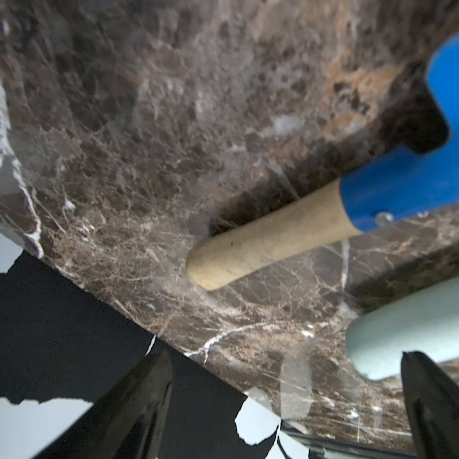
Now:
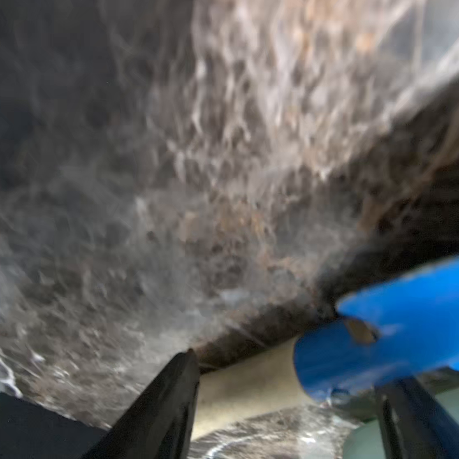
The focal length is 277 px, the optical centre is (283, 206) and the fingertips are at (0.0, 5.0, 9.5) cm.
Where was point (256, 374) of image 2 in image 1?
[294, 209]
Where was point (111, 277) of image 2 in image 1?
[167, 91]
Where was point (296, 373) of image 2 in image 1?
[341, 199]
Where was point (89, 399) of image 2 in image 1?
[106, 265]
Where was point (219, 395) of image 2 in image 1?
[251, 235]
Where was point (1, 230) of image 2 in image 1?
[68, 15]
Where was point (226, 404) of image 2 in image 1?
[256, 242]
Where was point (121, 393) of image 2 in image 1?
[140, 259]
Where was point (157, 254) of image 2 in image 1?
[223, 59]
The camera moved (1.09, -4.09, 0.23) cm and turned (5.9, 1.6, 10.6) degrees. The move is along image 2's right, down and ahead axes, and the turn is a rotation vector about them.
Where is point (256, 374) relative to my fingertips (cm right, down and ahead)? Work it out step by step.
Match in image 1: (294, 209)
Lens distortion: small
With the camera's turn undone = (294, 209) rotated by (-5.9, -1.6, -10.6) degrees = (289, 236)
Parallax in y = 236 - 374 = -138 px
Pixels from centre = 236 - 206 = 30 px
Depth = (focal length * move down - pixels from centre * move ahead) / parallax = (277 * (-4.09) - 30 * 0.23) / (-138) = (-1132.93 - 6.9) / (-138) = -1139.83 / (-138) = 8.3 cm
Right of the camera ~ -0.8 cm
Down from the camera ~ 4.7 cm
From the fingertips = (right, down, depth) - fingertips = (-0.8, 4.7, 8.3) - (0.0, 5.0, 9.5) = (-0.8, -0.3, -1.2) cm
Between the fingers? yes
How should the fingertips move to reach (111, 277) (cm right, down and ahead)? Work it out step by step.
Match in image 1: (167, 91)
Lens distortion: small, but non-square pixels can throw off triangulation
Depth by eye ~ 9.3 cm
Right of the camera ~ -5.8 cm
Down from the camera ~ 2.2 cm
From the fingertips = (right, down, depth) - fingertips = (-5.8, 2.2, 9.3) - (0.0, 5.0, 9.5) = (-5.8, -2.8, -0.2) cm
Between the fingers? no
